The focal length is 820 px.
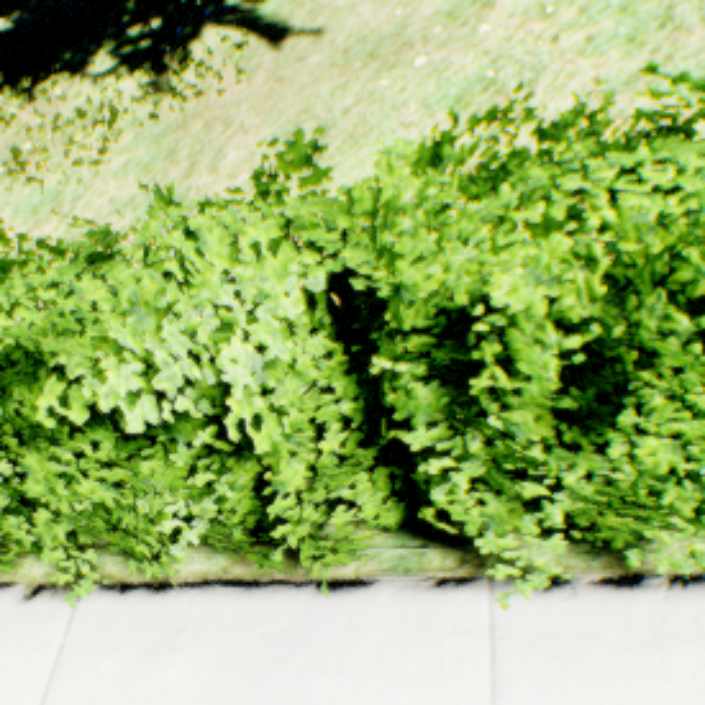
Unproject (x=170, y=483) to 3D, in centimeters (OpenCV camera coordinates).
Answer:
(-86, 61, 370)

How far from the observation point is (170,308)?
321 cm

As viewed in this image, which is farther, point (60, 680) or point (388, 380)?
point (60, 680)

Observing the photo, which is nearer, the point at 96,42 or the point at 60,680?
the point at 60,680

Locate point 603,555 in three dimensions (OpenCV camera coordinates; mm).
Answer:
(1066, 921, 3817)

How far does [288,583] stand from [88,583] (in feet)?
3.66

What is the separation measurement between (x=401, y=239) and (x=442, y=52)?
16.9 ft

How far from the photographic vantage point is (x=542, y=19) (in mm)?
7609

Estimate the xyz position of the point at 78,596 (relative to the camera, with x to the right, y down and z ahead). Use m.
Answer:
(-1.55, 1.37, 4.29)

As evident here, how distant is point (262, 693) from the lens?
364 centimetres

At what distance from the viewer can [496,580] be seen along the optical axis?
12.6 ft

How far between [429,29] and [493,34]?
67 centimetres

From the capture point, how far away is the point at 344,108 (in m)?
7.54

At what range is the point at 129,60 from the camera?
9864 millimetres

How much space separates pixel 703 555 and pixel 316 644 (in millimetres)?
1631

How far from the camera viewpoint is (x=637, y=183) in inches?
127

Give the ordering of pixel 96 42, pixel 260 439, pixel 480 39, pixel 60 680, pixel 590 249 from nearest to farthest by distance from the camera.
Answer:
pixel 590 249 < pixel 260 439 < pixel 60 680 < pixel 480 39 < pixel 96 42

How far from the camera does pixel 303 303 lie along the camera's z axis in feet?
11.0

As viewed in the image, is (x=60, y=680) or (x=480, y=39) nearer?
(x=60, y=680)

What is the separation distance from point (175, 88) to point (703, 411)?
712 centimetres

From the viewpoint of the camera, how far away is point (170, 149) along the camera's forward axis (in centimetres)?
799

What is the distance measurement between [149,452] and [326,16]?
6.54 metres

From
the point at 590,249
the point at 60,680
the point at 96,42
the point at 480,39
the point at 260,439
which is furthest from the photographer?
the point at 96,42
